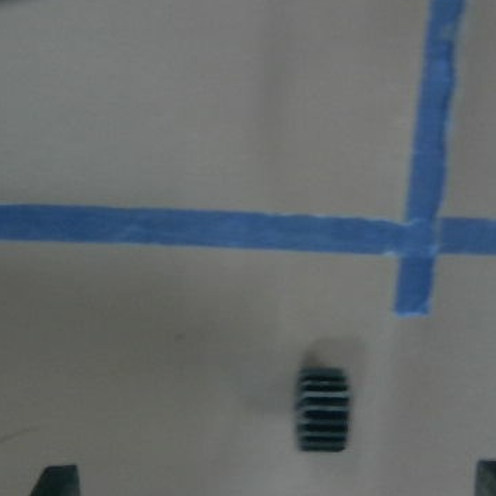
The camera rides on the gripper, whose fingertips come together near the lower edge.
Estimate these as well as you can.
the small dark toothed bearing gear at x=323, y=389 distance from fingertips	1.1 inches
